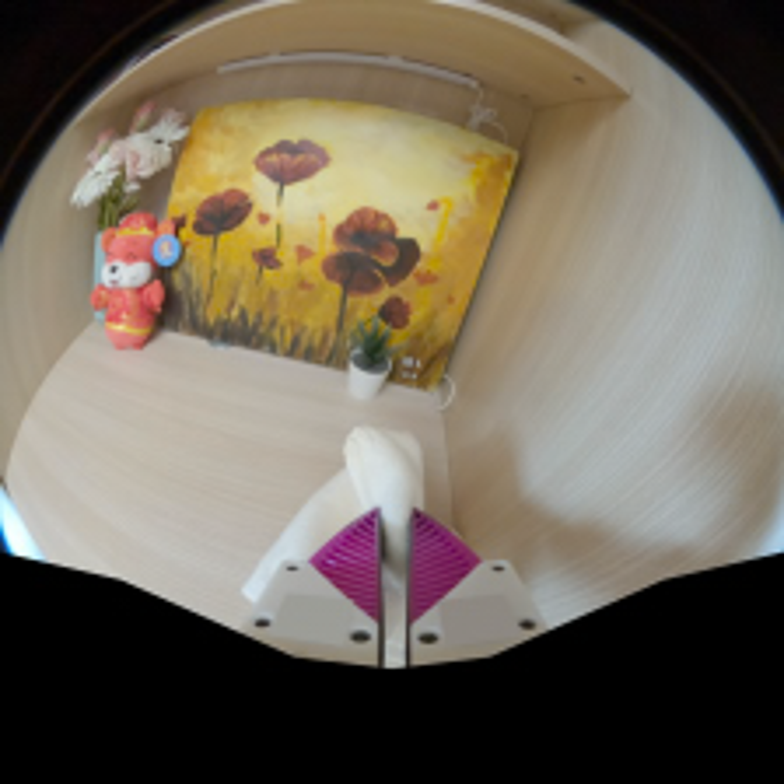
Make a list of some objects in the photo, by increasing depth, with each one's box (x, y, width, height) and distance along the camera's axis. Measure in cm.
1. yellow poppy painting: [164, 98, 354, 290], 34.4 cm
2. small potted plant: [350, 315, 46, 84], 41.6 cm

